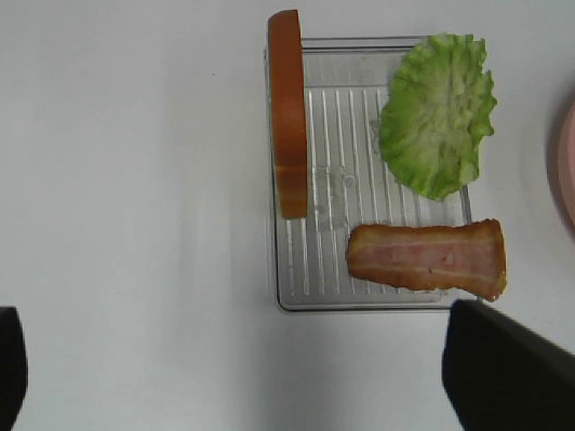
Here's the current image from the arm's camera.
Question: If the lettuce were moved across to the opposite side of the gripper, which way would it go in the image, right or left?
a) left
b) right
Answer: a

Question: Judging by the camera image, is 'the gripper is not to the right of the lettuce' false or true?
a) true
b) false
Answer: a

